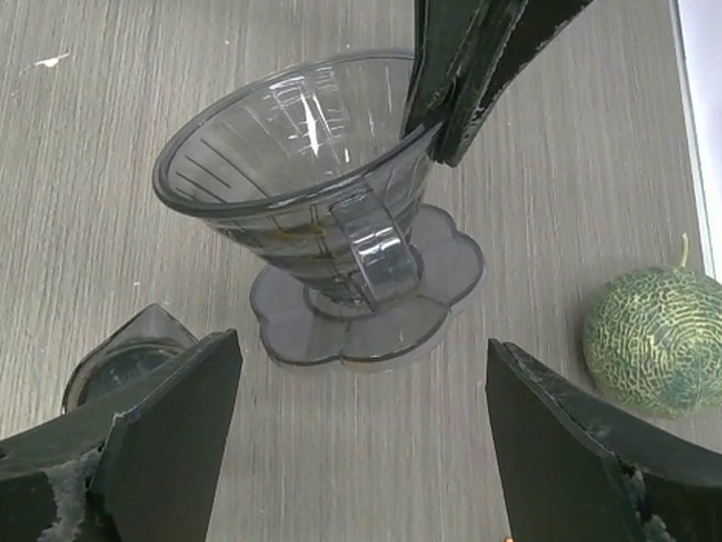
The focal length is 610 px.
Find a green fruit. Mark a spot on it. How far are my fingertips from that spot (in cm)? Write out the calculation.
Where the fingertips would meet: pixel (358, 354), depth ≈ 14.9 cm
Green fruit: pixel (667, 331), depth ≈ 42.3 cm
Ahead = object depth - fingertip depth = 42.3 - 14.9 = 27.4 cm
Right of the fingertips ≈ 21.2 cm
Down from the fingertips ≈ 1.8 cm
Straight-line distance = √(ahead² + right² + down²) = √(27.4² + 21.2² + 1.8²) = 34.7 cm
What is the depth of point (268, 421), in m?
0.410
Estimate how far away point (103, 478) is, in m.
0.076
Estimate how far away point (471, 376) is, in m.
0.475
